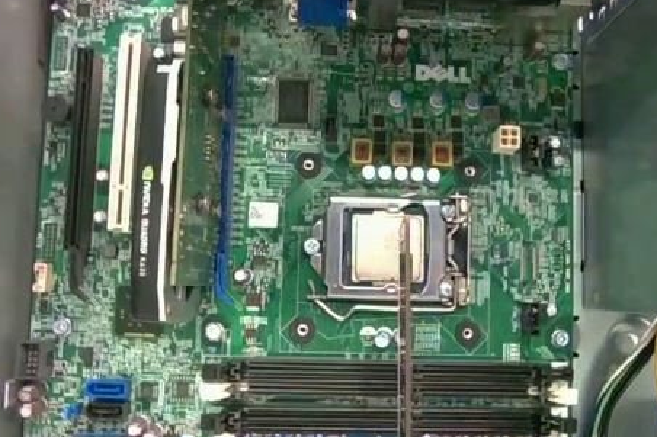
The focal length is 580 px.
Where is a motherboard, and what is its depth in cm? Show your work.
Position in the image: (260, 134)
Edge pixels: (37, 212), (571, 218)
Apparent span = √((571 - 37)² + (218 - 212)²) = 534 px
Actual span ≈ 24.4 cm
Depth = focal length · actual span / apparent span = 580 · 24.4 / 534 = 26.5 cm
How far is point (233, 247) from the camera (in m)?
0.261
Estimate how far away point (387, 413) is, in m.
0.255
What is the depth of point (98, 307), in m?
0.254
